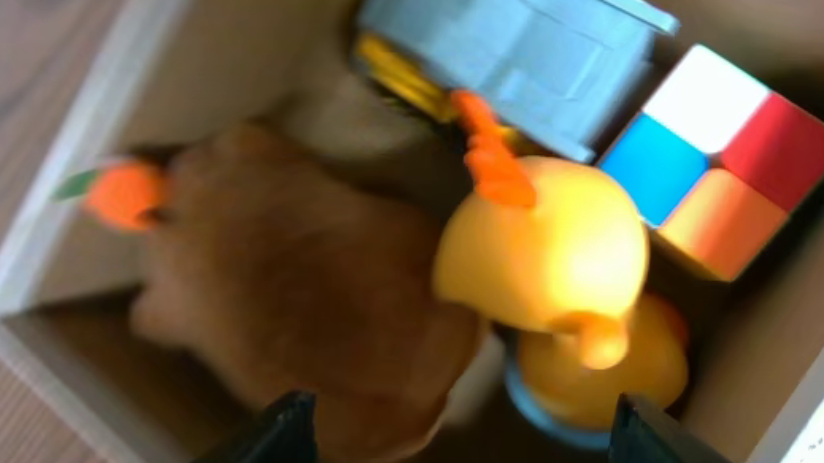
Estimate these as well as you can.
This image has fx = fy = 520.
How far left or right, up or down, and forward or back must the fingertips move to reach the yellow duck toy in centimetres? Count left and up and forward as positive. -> -2.2, 1.0, 4.1
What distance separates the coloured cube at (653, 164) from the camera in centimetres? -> 14.7
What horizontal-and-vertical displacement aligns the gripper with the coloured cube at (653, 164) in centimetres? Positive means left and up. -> -5.7, 2.6
